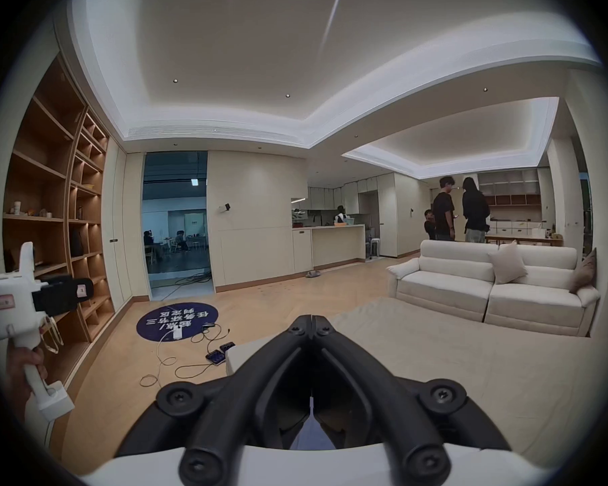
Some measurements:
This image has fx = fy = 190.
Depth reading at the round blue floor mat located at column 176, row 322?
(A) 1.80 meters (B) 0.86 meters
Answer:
A
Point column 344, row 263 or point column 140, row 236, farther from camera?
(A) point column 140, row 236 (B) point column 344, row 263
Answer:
B
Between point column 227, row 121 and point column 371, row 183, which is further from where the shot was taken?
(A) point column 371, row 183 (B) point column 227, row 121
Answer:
A
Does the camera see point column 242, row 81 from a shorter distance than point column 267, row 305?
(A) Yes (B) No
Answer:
A
